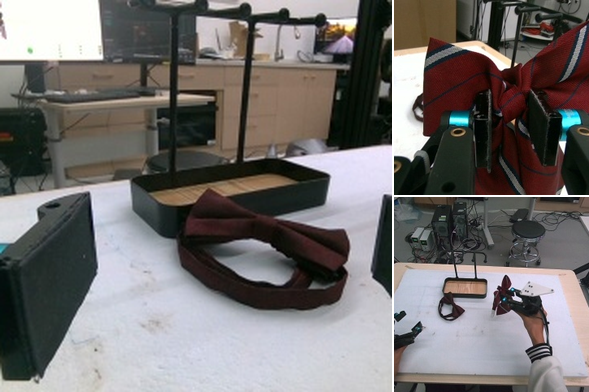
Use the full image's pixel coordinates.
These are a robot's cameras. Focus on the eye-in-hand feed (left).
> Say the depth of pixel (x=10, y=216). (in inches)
13.4 in
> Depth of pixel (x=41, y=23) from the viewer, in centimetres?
149.1 cm
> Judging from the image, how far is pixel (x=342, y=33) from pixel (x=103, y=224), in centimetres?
342.6 cm
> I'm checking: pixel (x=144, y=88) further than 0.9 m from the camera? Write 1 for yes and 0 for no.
1
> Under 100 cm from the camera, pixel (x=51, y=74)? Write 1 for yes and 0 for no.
0
